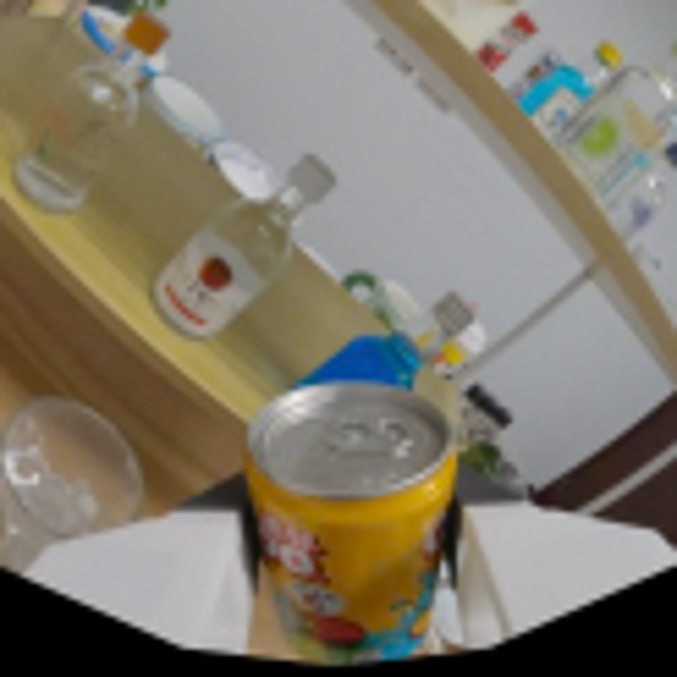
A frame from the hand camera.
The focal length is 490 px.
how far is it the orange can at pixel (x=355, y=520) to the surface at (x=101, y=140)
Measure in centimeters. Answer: Roughly 17 centimeters.
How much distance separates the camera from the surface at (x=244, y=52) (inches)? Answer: Its depth is about 65 inches.
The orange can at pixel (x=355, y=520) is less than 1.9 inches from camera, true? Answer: no
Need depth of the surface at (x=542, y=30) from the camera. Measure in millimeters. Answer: 1520 millimeters from the camera.
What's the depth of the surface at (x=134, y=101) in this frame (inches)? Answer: Looks like 7 inches.
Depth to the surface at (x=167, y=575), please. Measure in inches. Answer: Around 3 inches.
